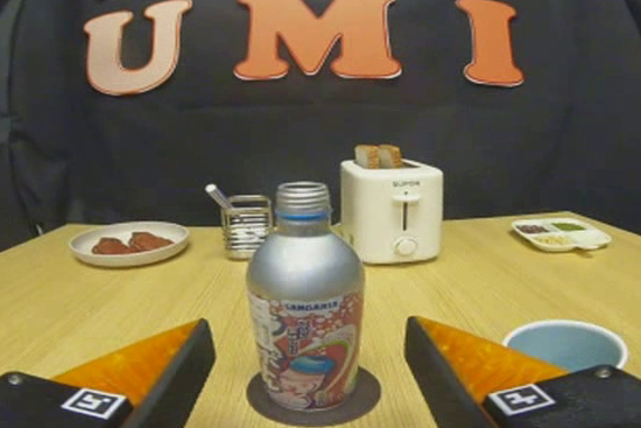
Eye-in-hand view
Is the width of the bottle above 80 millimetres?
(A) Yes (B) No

B

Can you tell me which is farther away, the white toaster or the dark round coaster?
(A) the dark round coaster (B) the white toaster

B

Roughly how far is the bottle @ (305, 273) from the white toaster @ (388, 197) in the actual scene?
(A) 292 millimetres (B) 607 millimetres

A

